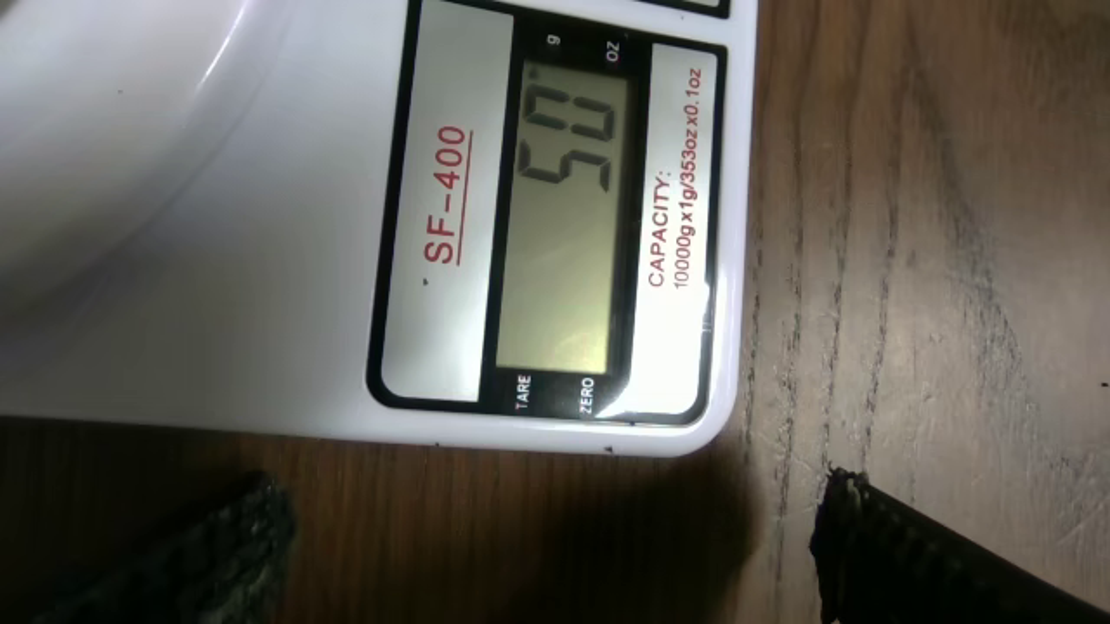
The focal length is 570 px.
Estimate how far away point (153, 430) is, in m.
0.104
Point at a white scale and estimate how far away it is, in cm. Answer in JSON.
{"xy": [375, 210], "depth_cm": 9.0}
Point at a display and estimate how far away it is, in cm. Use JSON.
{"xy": [573, 122], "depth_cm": 9.7}
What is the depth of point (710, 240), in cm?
10.0
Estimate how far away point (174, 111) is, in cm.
7.5
